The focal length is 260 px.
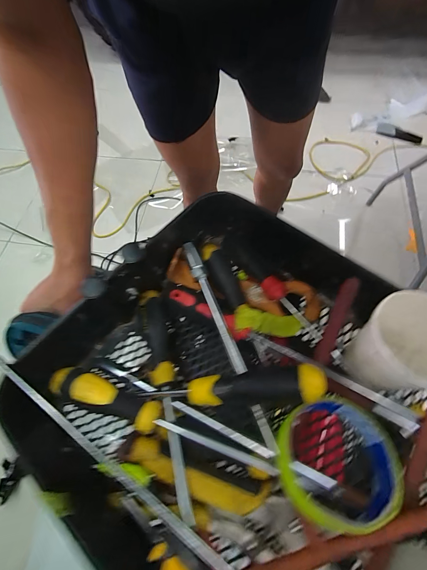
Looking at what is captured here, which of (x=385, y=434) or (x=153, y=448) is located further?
(x=153, y=448)

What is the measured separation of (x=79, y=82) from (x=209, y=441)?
39.9cm

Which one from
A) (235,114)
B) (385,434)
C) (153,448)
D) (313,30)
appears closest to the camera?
(385,434)

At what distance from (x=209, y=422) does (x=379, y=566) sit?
0.529ft

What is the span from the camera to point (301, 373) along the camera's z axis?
8.09 inches

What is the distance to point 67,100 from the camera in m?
0.290

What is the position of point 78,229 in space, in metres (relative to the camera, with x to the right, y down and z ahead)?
(-0.177, -0.073, 0.346)

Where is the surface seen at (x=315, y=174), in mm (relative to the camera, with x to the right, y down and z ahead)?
(505, -547, 1307)

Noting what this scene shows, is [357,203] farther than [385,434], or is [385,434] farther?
[357,203]

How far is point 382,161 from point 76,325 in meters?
1.588

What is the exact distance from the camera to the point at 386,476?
0.627ft

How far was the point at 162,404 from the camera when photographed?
10.13 inches

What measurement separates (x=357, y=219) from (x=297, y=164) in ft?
2.336

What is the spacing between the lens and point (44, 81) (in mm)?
270

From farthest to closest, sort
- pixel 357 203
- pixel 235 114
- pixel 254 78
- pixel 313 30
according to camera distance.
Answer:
1. pixel 235 114
2. pixel 357 203
3. pixel 254 78
4. pixel 313 30

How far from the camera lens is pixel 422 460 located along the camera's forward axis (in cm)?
19.0

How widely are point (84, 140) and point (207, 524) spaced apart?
0.418m

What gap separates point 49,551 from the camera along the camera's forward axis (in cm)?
75.9

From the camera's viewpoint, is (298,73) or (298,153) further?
(298,153)

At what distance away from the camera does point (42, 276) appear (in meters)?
1.377

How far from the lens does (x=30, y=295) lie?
1.184ft

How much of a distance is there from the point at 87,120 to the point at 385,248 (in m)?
1.198

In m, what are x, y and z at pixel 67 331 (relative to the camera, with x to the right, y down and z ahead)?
(-0.142, 0.045, 0.256)
